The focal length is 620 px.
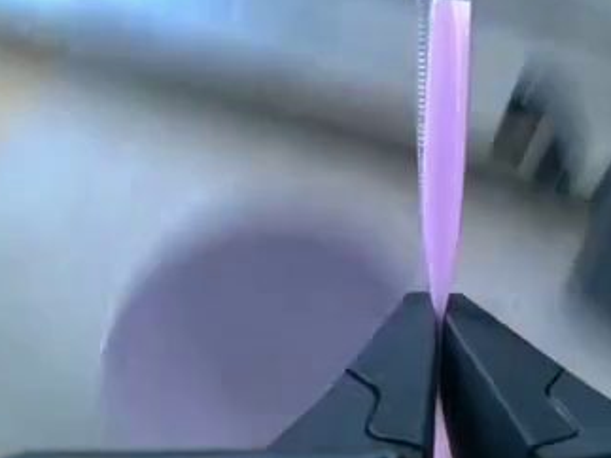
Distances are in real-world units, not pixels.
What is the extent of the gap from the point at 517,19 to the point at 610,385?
5.769 feet

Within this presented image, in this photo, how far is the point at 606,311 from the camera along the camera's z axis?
359 millimetres

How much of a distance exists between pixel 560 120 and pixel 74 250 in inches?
12.97

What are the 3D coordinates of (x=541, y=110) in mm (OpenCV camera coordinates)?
(163, -81, 404)

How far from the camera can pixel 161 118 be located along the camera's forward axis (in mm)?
464

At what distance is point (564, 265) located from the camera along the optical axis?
0.385m

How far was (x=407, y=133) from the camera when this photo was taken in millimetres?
433

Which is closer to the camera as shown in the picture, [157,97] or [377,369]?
[377,369]

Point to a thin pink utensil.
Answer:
(443, 137)

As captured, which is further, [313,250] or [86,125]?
[86,125]

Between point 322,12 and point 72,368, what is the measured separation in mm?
1573

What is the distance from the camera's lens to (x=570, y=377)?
0.070 meters

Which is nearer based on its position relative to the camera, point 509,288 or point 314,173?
point 509,288

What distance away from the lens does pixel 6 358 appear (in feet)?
1.208

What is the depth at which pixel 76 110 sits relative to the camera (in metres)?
0.471

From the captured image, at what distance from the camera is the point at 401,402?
0.218ft

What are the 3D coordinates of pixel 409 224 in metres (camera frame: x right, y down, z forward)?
(0.070, -0.003, 0.407)

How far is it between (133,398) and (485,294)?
8.30 inches
